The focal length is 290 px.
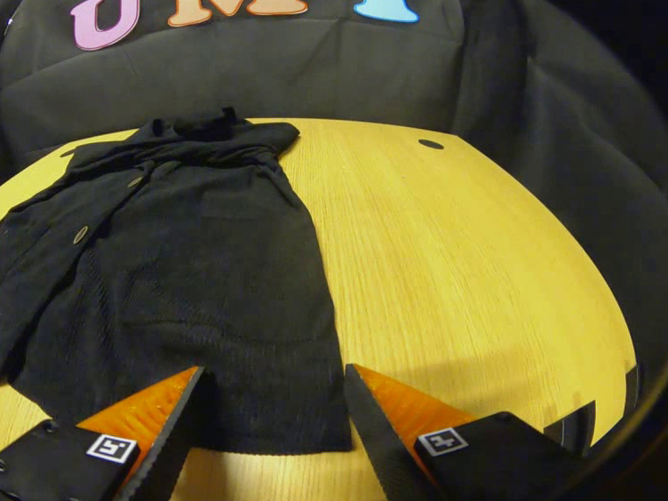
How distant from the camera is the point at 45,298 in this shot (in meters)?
0.131

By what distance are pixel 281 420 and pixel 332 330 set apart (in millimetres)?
67

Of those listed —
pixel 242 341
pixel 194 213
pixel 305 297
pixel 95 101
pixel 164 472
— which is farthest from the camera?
pixel 95 101

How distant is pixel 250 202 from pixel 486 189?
352 mm

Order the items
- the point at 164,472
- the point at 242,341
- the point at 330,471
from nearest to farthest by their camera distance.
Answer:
the point at 164,472, the point at 330,471, the point at 242,341

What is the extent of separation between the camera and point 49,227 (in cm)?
20.2

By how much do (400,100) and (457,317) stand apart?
2.274 feet

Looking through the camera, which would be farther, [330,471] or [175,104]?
[175,104]

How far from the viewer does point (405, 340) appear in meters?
0.172

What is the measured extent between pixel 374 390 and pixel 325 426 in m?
0.038

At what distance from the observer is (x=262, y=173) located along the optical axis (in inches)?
12.22

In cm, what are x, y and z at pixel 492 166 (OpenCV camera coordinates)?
(33.9, -20.0, 52.5)

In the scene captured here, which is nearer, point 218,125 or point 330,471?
point 330,471

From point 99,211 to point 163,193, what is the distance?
0.236 feet

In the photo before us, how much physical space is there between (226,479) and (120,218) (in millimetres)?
256

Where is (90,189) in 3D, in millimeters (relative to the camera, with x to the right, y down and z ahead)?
(-294, -99, 265)

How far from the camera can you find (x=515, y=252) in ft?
0.907

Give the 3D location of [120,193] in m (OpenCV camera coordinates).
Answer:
(-0.226, -0.080, 0.253)

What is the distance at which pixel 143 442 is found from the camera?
0.188 feet

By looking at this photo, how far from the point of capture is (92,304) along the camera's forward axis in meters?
0.144

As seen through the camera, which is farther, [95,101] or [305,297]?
[95,101]

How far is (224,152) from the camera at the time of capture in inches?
13.07

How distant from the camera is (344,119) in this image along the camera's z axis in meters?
0.696
